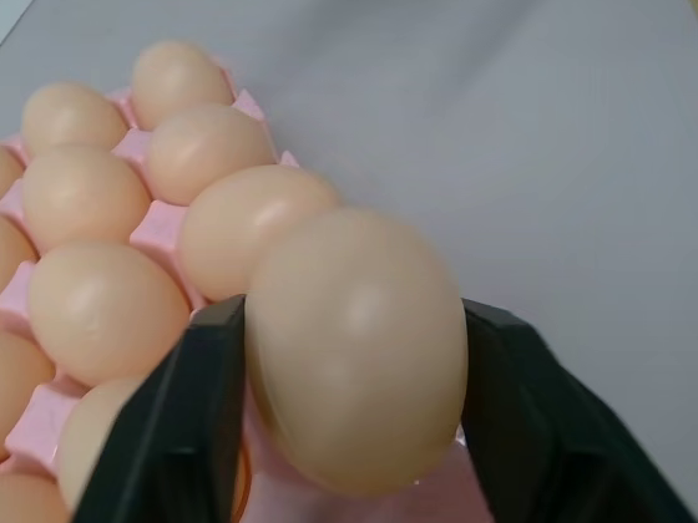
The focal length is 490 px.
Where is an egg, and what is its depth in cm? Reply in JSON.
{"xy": [358, 346], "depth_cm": 7.5}
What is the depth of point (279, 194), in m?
0.125
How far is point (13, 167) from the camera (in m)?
0.183
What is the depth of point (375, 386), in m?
0.075
